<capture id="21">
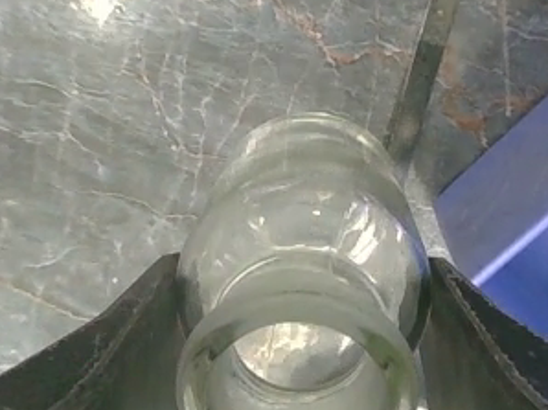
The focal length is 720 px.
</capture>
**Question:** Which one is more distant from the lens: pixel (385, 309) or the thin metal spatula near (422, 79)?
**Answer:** The thin metal spatula near (422, 79)

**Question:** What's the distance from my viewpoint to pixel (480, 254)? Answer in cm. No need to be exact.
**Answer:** 18 cm

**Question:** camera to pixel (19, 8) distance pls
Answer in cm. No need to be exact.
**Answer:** 23 cm

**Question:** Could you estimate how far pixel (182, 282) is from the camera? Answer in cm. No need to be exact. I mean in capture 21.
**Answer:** 13 cm

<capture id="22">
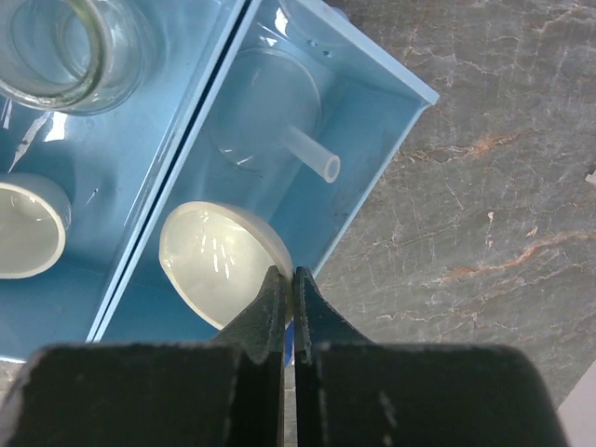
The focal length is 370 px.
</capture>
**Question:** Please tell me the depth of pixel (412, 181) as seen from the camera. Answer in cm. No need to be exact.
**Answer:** 24 cm

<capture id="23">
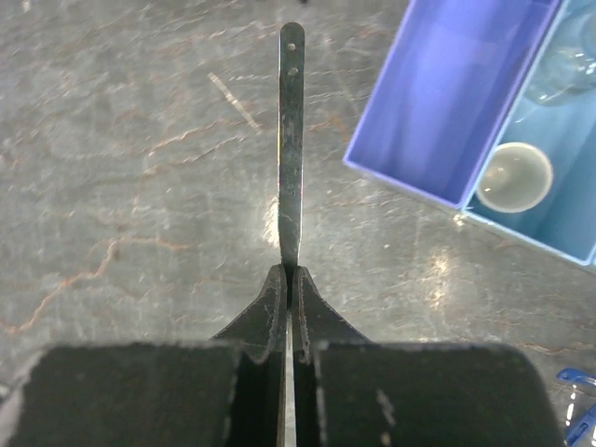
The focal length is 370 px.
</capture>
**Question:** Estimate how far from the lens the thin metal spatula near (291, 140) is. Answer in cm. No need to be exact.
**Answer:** 14 cm

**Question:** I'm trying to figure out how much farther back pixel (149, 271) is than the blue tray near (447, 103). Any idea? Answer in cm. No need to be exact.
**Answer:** 6 cm

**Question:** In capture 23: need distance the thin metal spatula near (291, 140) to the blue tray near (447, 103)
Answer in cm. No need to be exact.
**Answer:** 19 cm

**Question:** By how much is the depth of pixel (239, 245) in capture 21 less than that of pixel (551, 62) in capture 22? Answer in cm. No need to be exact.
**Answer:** 10 cm

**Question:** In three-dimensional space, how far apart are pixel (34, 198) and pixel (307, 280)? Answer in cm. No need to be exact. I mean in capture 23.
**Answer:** 35 cm

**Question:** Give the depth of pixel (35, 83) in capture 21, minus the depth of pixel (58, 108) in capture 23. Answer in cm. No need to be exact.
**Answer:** -10 cm

